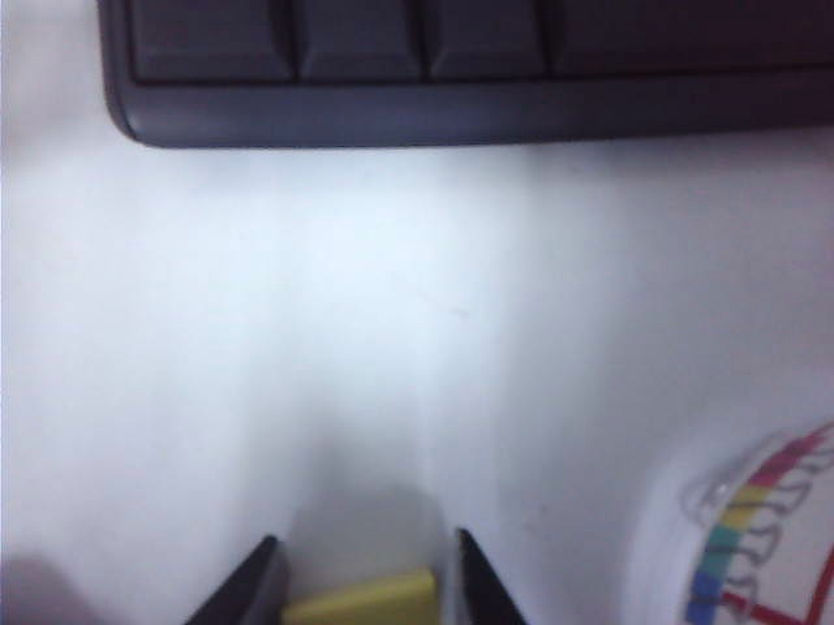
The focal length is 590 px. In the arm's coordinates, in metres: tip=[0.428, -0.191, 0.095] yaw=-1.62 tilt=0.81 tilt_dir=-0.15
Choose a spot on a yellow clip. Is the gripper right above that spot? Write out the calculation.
Yellow clip: pixel (361, 600)
Going straight down, the gripper lands at: (368, 543)
Gap right in the image ~ -0.001 m
Gap up in the image ~ -0.008 m
Image right, in the arm's axes = (cos(yaw), sin(yaw)) = (cos(-1.62), sin(-1.62)) = (-0.049, -0.999)
Image up, in the arm's axes = (-sin(yaw), cos(yaw)) = (0.999, -0.049)
Move = gap right * image right + gap up * image up = -0.001 * (-0.049, -0.999) + (-0.008) * (0.999, -0.049) = (-0.008, 0.001) m
Target = tip + move = (0.428, -0.191) + (-0.008, 0.001) = (0.420, -0.190) m
Distance to move = sqrt((-0.008)**2 + 0.001**2) = 0.008 m
Lined up (within 0.02 m)? 0.008 < 0.02, so yes
